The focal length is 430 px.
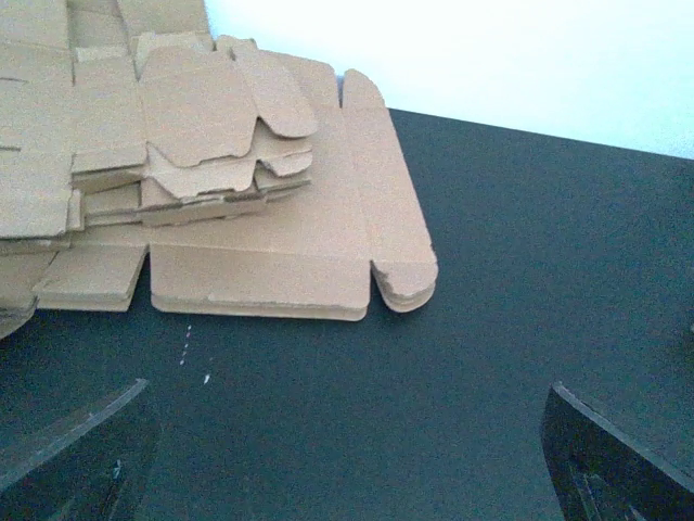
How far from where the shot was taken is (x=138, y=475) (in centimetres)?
8.7

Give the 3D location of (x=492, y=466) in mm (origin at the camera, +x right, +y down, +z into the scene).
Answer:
(97, 135, 284)

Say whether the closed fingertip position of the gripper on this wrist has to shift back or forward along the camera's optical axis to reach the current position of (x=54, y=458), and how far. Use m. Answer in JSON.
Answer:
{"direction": "back", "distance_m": 0.032}

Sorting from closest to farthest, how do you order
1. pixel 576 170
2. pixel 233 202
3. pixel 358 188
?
1. pixel 233 202
2. pixel 358 188
3. pixel 576 170

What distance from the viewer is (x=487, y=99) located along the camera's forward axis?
1.991 feet

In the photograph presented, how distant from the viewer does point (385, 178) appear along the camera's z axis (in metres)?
0.448

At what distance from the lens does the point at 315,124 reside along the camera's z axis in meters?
0.405

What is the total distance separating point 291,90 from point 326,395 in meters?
0.311

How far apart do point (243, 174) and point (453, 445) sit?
0.257 metres

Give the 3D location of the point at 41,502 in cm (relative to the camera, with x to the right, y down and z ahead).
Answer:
(-4.5, 3.5, 6.2)

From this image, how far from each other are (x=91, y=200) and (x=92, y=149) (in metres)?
0.051

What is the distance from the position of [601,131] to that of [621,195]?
0.154 m

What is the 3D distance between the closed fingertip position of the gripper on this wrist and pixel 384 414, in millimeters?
208

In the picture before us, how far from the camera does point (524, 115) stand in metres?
0.632

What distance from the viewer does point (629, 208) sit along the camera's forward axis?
0.555 metres

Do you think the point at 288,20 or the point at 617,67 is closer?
the point at 288,20

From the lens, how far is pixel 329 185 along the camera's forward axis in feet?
1.383

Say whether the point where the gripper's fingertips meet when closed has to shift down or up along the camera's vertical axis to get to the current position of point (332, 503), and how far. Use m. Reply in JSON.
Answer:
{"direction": "down", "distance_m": 0.106}

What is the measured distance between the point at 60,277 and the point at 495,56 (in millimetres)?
556

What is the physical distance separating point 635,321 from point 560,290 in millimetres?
79

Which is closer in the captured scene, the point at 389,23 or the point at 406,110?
the point at 389,23

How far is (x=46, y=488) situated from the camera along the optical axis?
0.062 m

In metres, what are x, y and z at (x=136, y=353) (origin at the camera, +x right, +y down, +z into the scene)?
(-0.139, 0.058, 0.278)

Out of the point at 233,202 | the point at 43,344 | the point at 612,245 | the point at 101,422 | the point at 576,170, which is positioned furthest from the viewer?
the point at 576,170

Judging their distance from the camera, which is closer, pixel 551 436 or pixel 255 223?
pixel 551 436

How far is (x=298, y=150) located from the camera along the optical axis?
0.381 m

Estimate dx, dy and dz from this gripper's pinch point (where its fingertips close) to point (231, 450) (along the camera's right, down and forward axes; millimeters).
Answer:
(-70, 78, 157)
